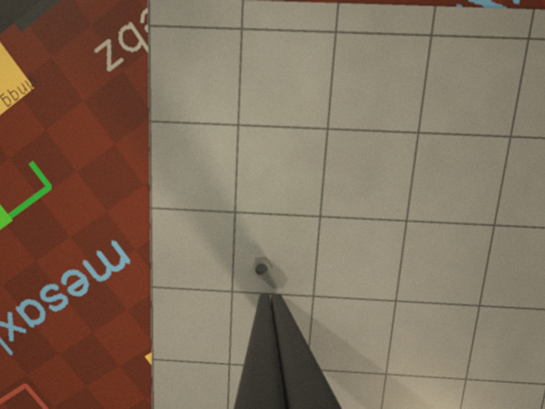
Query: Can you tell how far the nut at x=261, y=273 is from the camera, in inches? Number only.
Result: 6.2
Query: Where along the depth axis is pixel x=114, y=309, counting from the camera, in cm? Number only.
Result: 16.2
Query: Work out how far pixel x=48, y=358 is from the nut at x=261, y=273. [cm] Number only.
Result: 13.2
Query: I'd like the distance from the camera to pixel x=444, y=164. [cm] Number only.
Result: 15.5
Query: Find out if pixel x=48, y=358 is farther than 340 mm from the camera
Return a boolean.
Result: False
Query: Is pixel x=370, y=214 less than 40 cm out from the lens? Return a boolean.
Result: True
